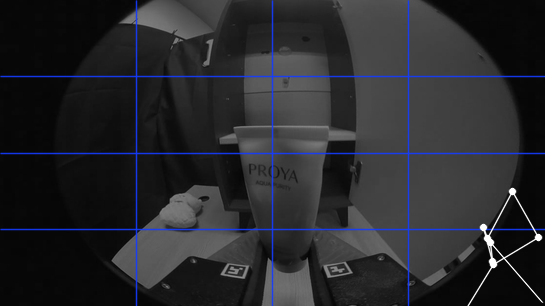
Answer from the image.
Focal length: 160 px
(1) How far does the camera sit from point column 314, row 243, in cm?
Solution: 10.2
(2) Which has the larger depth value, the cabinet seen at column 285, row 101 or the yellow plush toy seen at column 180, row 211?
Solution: cabinet
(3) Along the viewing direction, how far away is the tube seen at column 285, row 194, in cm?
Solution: 7.5
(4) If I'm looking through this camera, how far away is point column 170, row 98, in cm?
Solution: 81.6
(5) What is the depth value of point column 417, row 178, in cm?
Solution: 15.3
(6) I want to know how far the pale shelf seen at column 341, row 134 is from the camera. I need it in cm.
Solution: 33.5
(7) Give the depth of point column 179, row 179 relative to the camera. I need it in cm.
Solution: 87.5
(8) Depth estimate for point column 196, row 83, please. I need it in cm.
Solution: 82.4
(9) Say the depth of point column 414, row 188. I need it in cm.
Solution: 15.7
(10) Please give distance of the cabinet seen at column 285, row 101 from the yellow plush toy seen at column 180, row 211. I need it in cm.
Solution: 58.0
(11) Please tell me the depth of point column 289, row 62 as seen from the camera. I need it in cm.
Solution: 54.7
